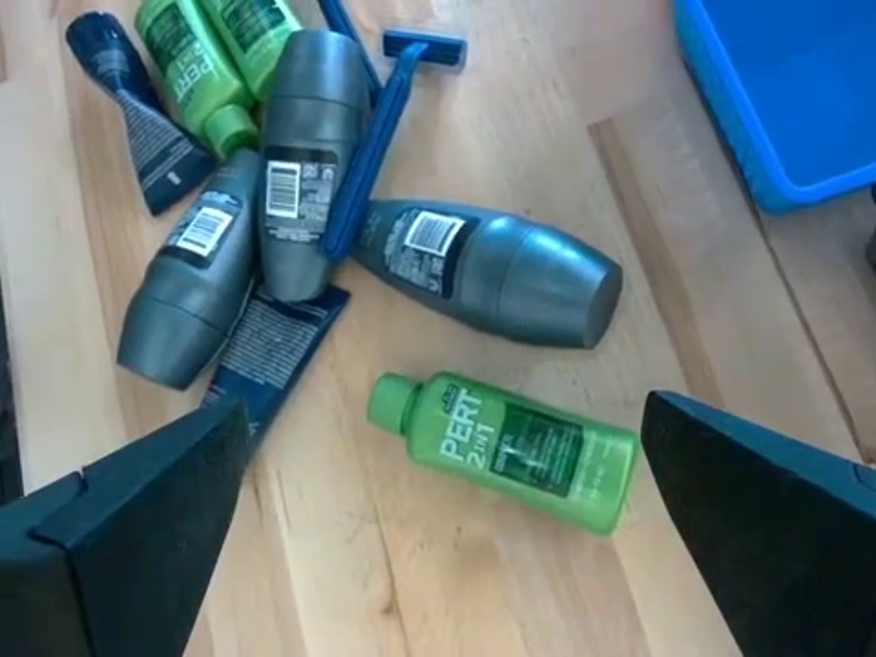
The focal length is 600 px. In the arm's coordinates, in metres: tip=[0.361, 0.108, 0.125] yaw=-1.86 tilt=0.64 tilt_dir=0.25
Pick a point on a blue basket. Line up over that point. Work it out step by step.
Blue basket: pixel (836, 83)
Where the gripper would land: (544, 432)
Error right in the image: about 0.109 m
Error up in the image: about 0.128 m
Image right, in the arm's axes = (cos(yaw), sin(yaw)) = (cos(-1.86), sin(-1.86)) = (-0.285, -0.958)
Image up, in the arm's axes = (-sin(yaw), cos(yaw)) = (0.958, -0.285)
Move = error right * image right + error up * image up = 0.109 * (-0.285, -0.958) + 0.128 * (0.958, -0.285) = (0.092, -0.141) m
New position = tip + move = (0.361, 0.108) + (0.092, -0.141) = (0.453, -0.033) m
Length of the move = sqrt(0.092^2 + (-0.141)^2) = 0.168 m
Lined up before moving (within 0.02 m)? 0.168 >= 0.02, so no
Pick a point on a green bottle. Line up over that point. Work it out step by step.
Green bottle: pixel (508, 449)
Where the gripper would land: (544, 432)
Error right in the image: about -0.013 m
Error up in the image: about -0.006 m
Image right, in the arm's axes = (cos(yaw), sin(yaw)) = (cos(-1.86), sin(-1.86)) = (-0.285, -0.958)
Image up, in the arm's axes = (-sin(yaw), cos(yaw)) = (0.958, -0.285)
Move = error right * image right + error up * image up = -0.013 * (-0.285, -0.958) + (-0.006) * (0.958, -0.285) = (-0.002, 0.014) m
New position = tip + move = (0.361, 0.108) + (-0.002, 0.014) = (0.359, 0.122) m
Length of the move = sqrt((-0.002)^2 + 0.014^2) = 0.014 m
Lined up before moving (within 0.02 m)? 0.014 < 0.02, so yes
